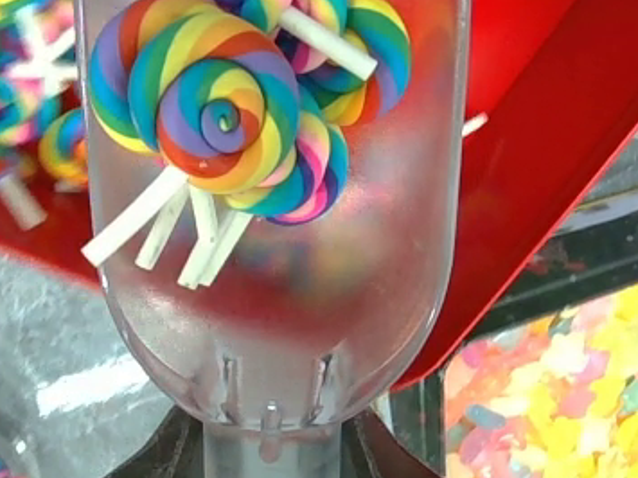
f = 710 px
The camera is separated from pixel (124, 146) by 4 inches.
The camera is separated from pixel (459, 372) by 11 inches.
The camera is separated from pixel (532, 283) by 10 inches.
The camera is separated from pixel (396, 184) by 5 inches.
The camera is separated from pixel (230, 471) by 4 inches.
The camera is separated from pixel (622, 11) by 8 inches.
